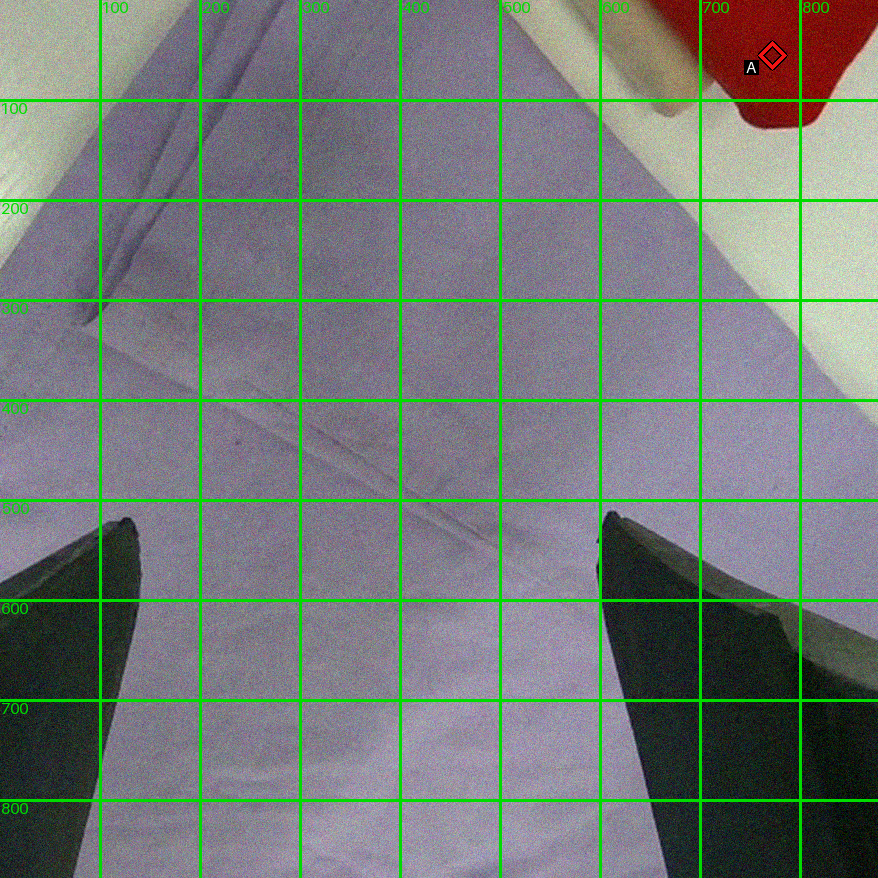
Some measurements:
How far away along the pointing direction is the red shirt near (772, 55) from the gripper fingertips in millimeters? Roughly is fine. Projected onto the approach axis, the distance from the fingertips to the red shirt near (772, 55) comes to 105 millimetres.
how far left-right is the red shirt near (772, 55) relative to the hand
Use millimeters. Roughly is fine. To line the gripper up with the red shirt near (772, 55), it needs to move 94 millimetres to the right.
